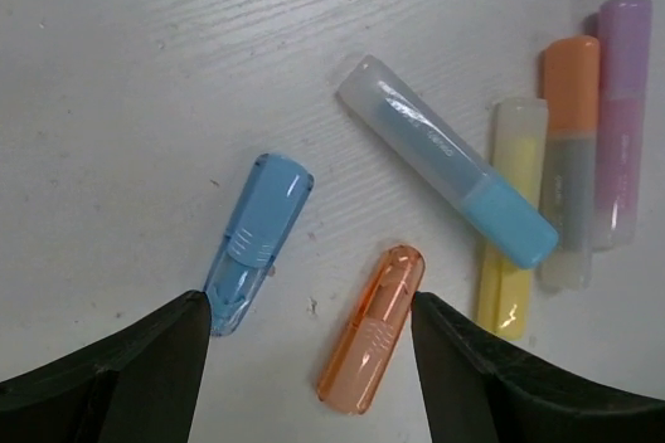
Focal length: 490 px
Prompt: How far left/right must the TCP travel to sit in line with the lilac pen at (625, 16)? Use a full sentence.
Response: The left/right gap between the gripper fingers and the lilac pen at (625, 16) measures 14.1 centimeters right.

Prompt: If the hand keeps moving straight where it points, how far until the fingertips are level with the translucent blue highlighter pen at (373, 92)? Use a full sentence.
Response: To be level with the translucent blue highlighter pen at (373, 92), the gripper must still advance 10.2 centimeters.

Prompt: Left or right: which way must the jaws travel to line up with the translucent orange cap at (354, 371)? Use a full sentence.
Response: The translucent orange cap at (354, 371) lies to the gripper's right.

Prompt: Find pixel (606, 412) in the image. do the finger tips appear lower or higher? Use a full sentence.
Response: The finger tips are higher in the image.

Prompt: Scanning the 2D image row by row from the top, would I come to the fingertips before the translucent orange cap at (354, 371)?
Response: Yes.

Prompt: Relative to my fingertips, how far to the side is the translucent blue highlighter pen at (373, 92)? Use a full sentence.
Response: For the fingers to line up with the translucent blue highlighter pen at (373, 92), the hand should shift 2.5 centimeters right.

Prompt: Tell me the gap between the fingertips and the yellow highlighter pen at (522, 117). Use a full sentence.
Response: The gap from the gripper tips to the yellow highlighter pen at (522, 117) is around 14.6 centimeters.

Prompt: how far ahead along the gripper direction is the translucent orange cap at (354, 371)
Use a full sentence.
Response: The fingertips would come level with the translucent orange cap at (354, 371) after a forward move of 1.9 centimeters.

